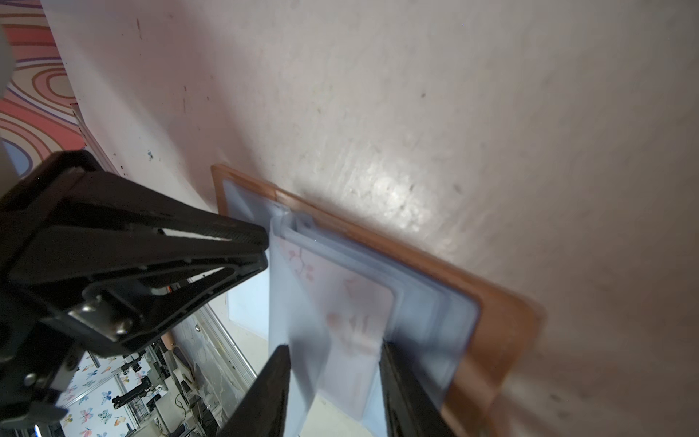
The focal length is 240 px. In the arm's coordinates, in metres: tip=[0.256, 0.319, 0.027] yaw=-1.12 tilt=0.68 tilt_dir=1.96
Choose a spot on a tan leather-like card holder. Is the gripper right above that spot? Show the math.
Tan leather-like card holder: pixel (503, 341)
Spot straight below the gripper: (359, 334)
Error right in the image ≈ 0.046 m
Error up in the image ≈ 0.026 m, ignoring height (the point only appears below the landing spot because of the viewpoint)
Image right, in the arm's axes = (cos(yaw), sin(yaw)) = (cos(-1.12), sin(-1.12)) = (0.436, -0.900)
Image up, in the arm's axes = (-sin(yaw), cos(yaw)) = (0.900, 0.436)
Move = error right * image right + error up * image up = 0.046 * (0.436, -0.900) + 0.026 * (0.900, 0.436) = (0.043, -0.030) m
Goal = tip + move = (0.256, 0.319) + (0.043, -0.030) = (0.299, 0.289) m
Length of the move = sqrt(0.043^2 + (-0.030)^2) = 0.052 m
Lined up (within 0.02 m)? 0.052 >= 0.02, so no
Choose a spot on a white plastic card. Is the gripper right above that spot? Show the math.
White plastic card: pixel (352, 303)
Spot straight below the gripper: (359, 334)
Error right in the image ≈ -0.005 m
Error up in the image ≈ 0.013 m
Image right, in the arm's axes = (cos(yaw), sin(yaw)) = (cos(-1.12), sin(-1.12)) = (0.436, -0.900)
Image up, in the arm's axes = (-sin(yaw), cos(yaw)) = (0.900, 0.436)
Move = error right * image right + error up * image up = -0.005 * (0.436, -0.900) + 0.013 * (0.900, 0.436) = (0.010, 0.010) m
Goal = tip + move = (0.256, 0.319) + (0.010, 0.010) = (0.266, 0.329) m
Length of the move = sqrt(0.010^2 + 0.010^2) = 0.014 m
Lined up (within 0.02 m)? 0.014 < 0.02, so yes
